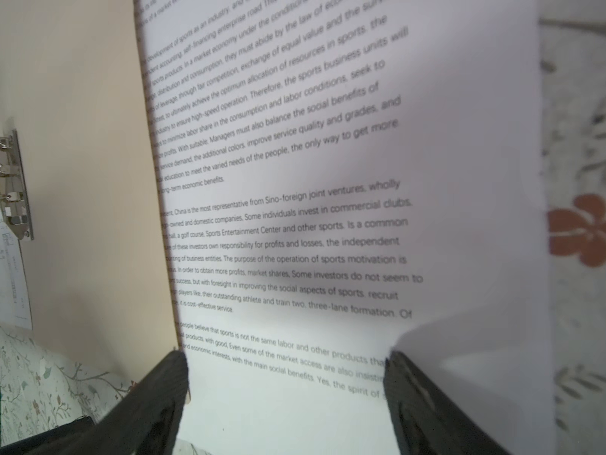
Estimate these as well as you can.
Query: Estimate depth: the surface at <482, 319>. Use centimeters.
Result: Roughly 8.6 cm.
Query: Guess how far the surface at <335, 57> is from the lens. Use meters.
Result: It's roughly 0.094 m from the lens.
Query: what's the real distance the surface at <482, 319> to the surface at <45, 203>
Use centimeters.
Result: I get 31.8 cm.
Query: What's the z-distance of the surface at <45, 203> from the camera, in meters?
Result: It's about 0.212 m away.
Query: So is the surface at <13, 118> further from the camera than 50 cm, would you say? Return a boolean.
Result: false
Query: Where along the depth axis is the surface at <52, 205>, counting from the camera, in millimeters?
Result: I'd say 207 mm.
